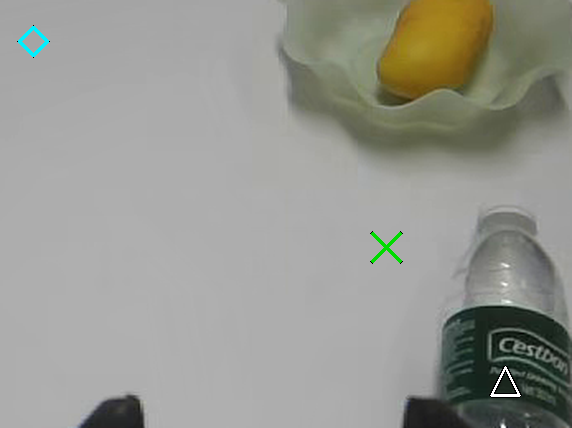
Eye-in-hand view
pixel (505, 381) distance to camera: 13.7 in
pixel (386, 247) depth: 18.9 in
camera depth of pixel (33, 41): 23.9 in
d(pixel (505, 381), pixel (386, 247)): 5.8 in
